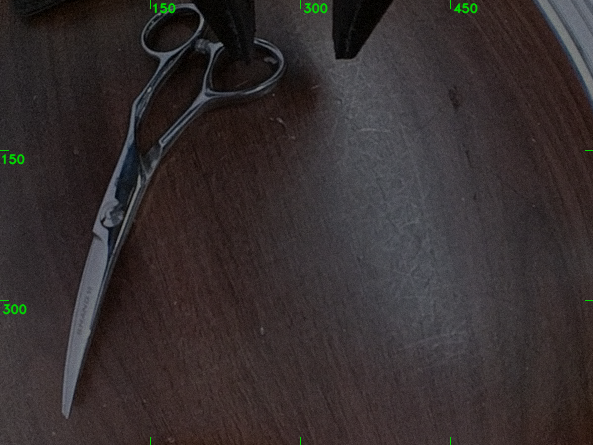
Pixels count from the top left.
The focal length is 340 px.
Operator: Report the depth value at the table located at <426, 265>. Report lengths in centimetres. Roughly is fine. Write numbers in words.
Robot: Eleven centimetres.
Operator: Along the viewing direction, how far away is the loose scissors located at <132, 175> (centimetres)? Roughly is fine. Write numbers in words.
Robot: Ten centimetres.
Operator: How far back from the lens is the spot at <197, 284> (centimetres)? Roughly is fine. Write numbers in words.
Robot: Ten centimetres.
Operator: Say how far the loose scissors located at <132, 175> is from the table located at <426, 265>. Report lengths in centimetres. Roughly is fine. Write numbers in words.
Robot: Ten centimetres.
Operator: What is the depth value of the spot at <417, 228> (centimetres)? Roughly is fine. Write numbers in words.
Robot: Eleven centimetres.
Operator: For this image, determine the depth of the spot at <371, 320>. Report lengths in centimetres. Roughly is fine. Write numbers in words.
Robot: Ten centimetres.
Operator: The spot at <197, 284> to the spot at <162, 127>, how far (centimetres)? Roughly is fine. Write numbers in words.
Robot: Five centimetres.
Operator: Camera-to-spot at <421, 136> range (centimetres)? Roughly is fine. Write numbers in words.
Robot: Eleven centimetres.
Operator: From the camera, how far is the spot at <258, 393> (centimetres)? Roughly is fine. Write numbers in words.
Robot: Ten centimetres.
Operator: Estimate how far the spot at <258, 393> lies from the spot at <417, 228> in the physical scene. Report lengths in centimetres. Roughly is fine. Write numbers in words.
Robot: Seven centimetres.
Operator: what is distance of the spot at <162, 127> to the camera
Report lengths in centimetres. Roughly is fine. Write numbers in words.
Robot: Ten centimetres.
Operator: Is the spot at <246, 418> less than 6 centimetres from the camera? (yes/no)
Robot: No.
